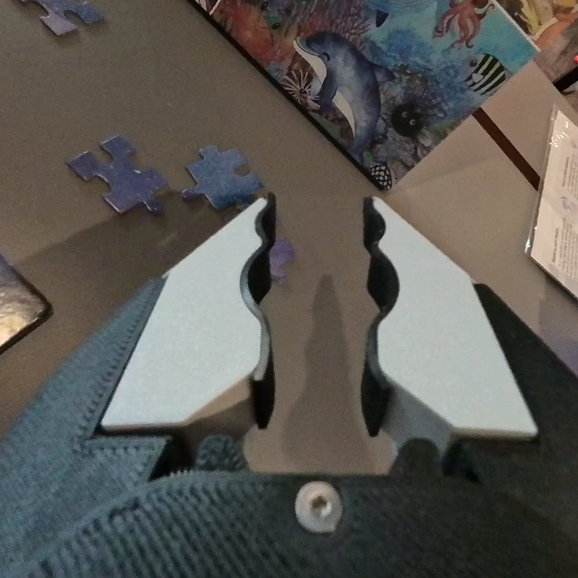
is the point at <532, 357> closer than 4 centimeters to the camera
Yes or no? No.
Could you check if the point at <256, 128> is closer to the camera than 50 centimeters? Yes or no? Yes.
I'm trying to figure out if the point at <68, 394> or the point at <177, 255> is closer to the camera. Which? The point at <68, 394>.
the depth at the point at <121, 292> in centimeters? 17.1 centimeters.
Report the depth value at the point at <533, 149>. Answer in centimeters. 34.0 centimeters.
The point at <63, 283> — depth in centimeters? 16.3 centimeters.
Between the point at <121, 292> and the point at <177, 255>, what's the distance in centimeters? 2.8 centimeters.
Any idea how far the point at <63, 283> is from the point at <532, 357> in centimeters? 16.2 centimeters.
